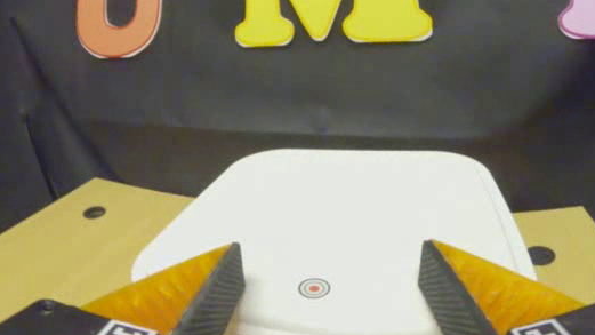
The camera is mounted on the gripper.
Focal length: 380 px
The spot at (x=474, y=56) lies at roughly 493 millimetres from the camera.
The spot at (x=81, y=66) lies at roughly 746 millimetres from the camera.
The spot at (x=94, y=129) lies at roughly 816 millimetres from the camera.
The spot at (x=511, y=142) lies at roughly 537 millimetres from the camera.
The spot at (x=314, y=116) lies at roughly 632 millimetres from the camera.
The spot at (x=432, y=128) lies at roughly 570 millimetres from the camera.
